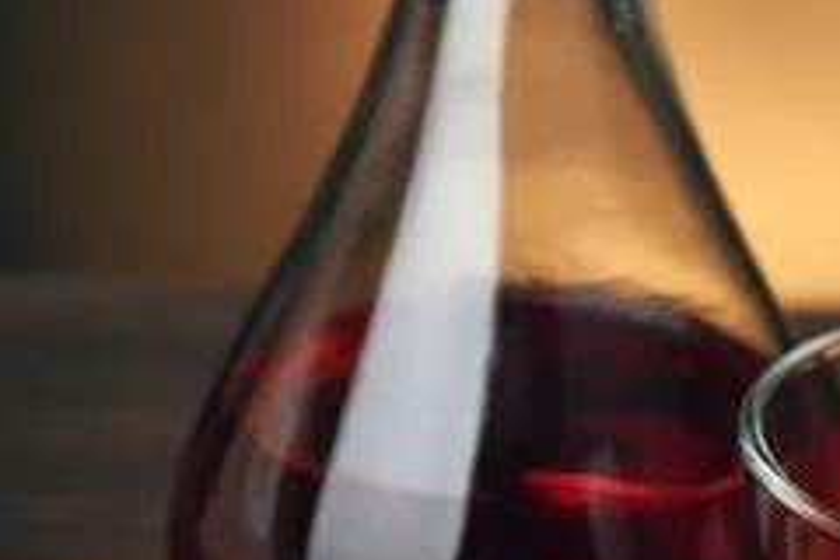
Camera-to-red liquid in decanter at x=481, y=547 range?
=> about 0.623 m
